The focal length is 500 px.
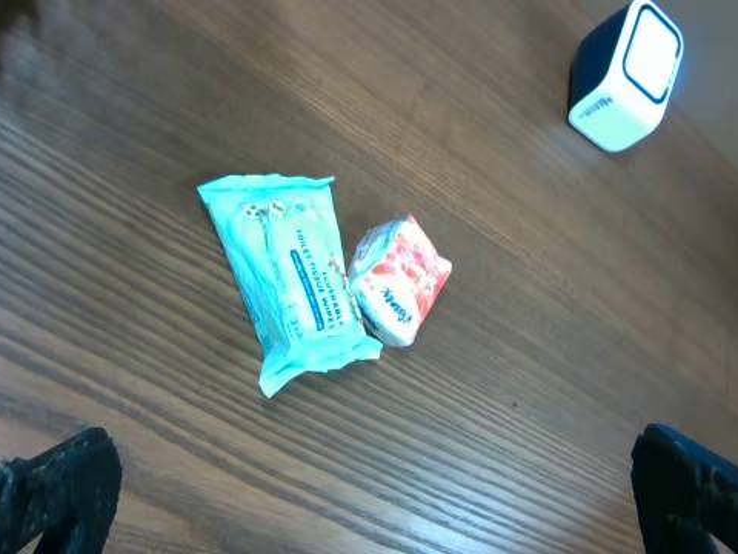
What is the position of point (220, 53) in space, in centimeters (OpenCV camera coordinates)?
(-9.7, -14.7, 32.8)

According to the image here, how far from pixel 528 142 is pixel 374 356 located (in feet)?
0.957

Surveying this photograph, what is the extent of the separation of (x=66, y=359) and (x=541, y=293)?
35.3 cm

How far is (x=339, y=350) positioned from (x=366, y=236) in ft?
0.302

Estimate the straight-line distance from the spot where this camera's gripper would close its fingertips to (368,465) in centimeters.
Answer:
22.7

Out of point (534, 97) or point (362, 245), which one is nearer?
point (362, 245)

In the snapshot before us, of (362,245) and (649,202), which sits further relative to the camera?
(649,202)

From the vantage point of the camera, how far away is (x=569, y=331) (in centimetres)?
43.7

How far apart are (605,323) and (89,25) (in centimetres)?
46.4

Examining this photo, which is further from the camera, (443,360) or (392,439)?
(443,360)

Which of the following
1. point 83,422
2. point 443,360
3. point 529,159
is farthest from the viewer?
point 529,159

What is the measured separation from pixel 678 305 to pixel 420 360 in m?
0.368

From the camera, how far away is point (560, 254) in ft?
1.501

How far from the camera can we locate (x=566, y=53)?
55.7cm

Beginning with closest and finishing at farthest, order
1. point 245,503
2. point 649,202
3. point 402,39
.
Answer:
point 245,503, point 402,39, point 649,202

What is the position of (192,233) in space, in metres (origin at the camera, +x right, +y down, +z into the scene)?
(-0.101, -0.025, 0.288)

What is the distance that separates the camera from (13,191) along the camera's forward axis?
0.248 meters

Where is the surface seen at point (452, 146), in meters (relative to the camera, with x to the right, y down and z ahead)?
(0.071, -0.110, 0.420)

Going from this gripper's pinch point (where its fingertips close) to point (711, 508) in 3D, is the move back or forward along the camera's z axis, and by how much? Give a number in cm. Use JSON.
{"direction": "back", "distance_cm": 2.4}

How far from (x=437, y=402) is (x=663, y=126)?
1.724 feet

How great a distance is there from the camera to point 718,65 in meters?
0.610

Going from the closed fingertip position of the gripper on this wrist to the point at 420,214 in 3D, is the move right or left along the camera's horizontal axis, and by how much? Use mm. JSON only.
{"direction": "right", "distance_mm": 39}

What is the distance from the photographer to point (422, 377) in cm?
34.4

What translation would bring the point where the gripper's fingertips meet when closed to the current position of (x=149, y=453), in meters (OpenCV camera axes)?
(-0.110, 0.054, 0.154)

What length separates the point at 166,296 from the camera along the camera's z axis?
273mm

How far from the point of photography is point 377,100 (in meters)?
0.388

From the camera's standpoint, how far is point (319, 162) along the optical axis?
13.60 inches
